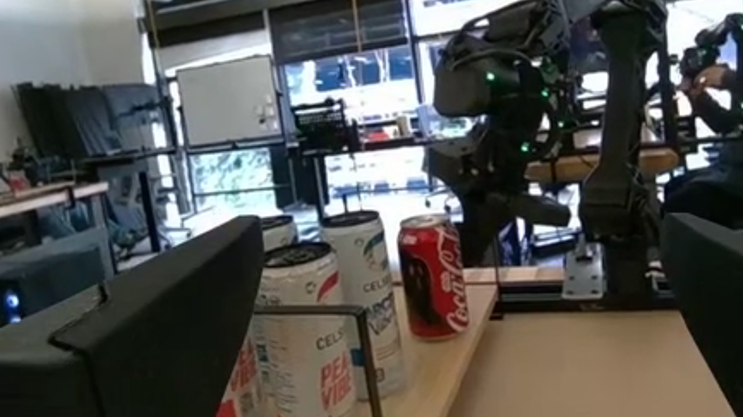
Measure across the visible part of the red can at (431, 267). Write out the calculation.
Real size ≈ 12.8 cm
Endpoints: (424, 215), (441, 339)
Size in the image = √((441 - 424)² + (339 - 215)²) = 125 px
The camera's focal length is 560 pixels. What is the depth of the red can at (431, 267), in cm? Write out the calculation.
Distance from the camera = focal length × real size / size in the image = 560 × 12.8 / 125 = 57.3 cm
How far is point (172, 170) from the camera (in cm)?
489.0
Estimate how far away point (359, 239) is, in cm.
45.0
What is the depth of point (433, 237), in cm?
54.7
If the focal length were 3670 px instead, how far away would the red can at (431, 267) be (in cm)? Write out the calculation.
Distance from the camera = focal length × real size / size in the image = 3670 × 12.8 / 125 = 375.8 cm
